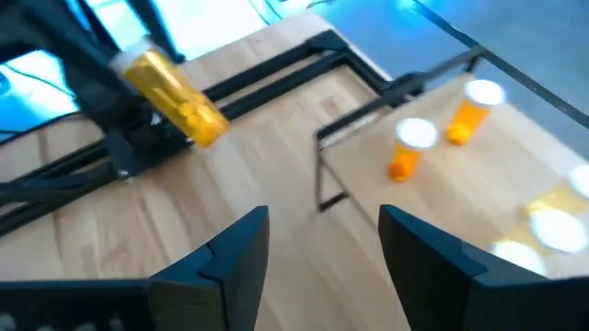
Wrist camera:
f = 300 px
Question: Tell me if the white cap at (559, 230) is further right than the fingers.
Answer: Yep

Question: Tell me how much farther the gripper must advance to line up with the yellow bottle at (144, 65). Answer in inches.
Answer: ~3.1 inches

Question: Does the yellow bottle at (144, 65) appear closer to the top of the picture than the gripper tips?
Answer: Yep

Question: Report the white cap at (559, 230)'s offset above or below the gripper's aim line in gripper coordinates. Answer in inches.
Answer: Down by 1.7 inches

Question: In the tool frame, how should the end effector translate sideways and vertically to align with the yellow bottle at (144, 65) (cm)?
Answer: Left by 9.8 centimetres, up by 5.0 centimetres

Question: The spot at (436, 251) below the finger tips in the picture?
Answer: Yep

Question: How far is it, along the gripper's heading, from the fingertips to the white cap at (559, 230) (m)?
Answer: ~0.058 metres

